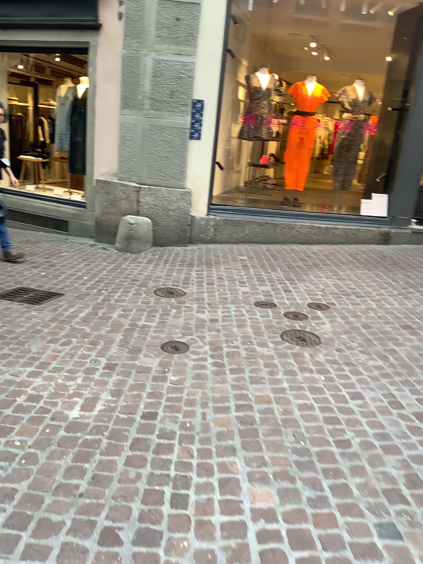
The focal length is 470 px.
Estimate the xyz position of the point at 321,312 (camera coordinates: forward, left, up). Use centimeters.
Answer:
(394, -93, -31)

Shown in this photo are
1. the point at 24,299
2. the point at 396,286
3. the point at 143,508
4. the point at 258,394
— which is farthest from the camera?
the point at 396,286

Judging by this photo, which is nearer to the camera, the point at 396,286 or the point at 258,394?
the point at 258,394

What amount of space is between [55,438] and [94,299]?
1.99 m

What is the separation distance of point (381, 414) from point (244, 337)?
46.6 inches

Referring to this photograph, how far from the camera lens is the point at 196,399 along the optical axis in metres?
2.58

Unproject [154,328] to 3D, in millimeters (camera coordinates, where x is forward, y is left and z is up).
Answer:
(3527, 424, -394)

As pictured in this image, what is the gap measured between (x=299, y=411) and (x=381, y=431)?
411 mm

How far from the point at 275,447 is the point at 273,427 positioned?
16cm

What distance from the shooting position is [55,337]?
3.30m

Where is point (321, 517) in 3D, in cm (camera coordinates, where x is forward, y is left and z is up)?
(179, -42, -93)

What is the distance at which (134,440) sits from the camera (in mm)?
2193

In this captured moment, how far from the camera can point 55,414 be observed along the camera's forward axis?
236 centimetres

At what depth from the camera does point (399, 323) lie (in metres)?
3.76

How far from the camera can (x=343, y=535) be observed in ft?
5.64

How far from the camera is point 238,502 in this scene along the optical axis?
1851 mm

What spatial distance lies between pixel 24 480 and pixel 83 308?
2.06 m

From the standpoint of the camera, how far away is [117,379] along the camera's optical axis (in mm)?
2756

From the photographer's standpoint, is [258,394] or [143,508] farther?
[258,394]

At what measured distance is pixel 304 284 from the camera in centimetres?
463

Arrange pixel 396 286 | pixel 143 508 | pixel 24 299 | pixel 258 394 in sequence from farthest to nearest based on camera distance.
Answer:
pixel 396 286 → pixel 24 299 → pixel 258 394 → pixel 143 508

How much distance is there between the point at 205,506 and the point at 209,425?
0.54 meters
